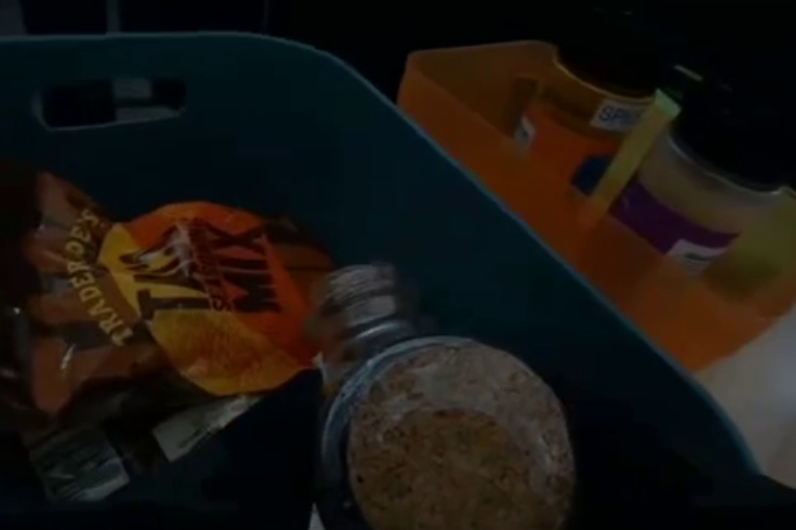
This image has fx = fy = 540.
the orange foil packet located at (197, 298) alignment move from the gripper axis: 2.4 inches left / 0.2 inches up
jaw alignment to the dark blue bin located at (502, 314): 1.0 inches right / 0.0 inches up
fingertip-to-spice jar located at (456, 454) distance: 1.5 inches
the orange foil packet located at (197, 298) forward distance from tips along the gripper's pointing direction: 1.8 inches
